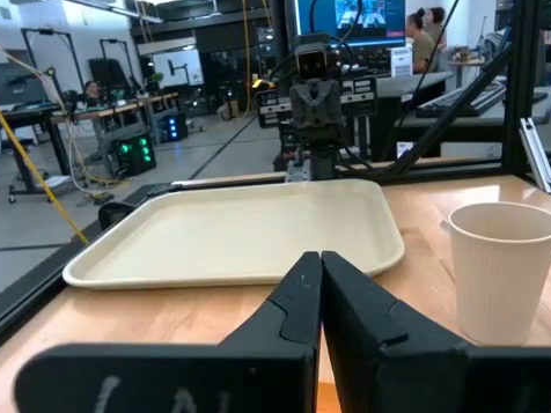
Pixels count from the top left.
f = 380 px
Prompt: Distance of the spot at pixel [283, 315] from the lens? No need to be exact. Tell me briefly.
Response: Maybe 7 cm.

Prompt: distance from the spot at pixel [526, 60] to the spot at pixel [311, 167]? No need to be exact. Tell me briefly.
Response: 42 cm or so.

Prompt: State how much farther from the camera the spot at pixel [291, 204] is than the spot at pixel [350, 286]. No need to be exact. Tell me briefly.
Response: Depth difference is 61 cm.

